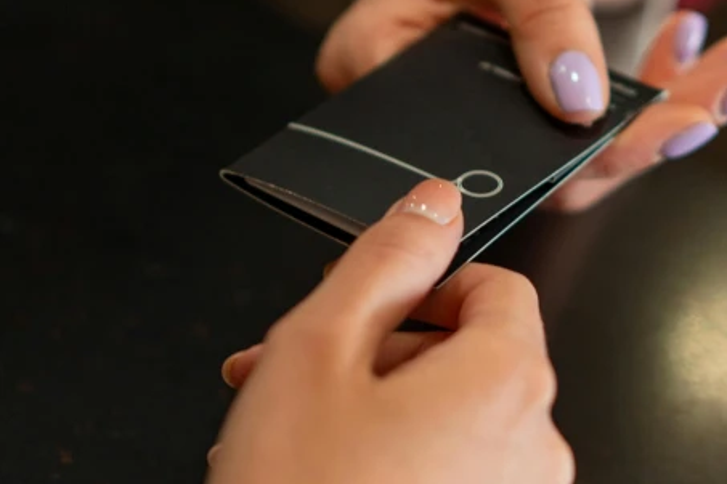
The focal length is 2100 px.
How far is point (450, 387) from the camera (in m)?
0.40
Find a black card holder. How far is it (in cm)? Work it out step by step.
Location: (430, 138)
Endpoints: (222, 177), (658, 96)
Span in pixels = sqrt((658 - 222)^2 + (177 - 96)^2) = 443 px
Physical span ≈ 10.0 cm
Depth = focal length * physical span / span in pixels = 2100 * 10.0 / 443 = 47.4 cm
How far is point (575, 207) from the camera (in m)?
0.54
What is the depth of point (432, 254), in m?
0.42
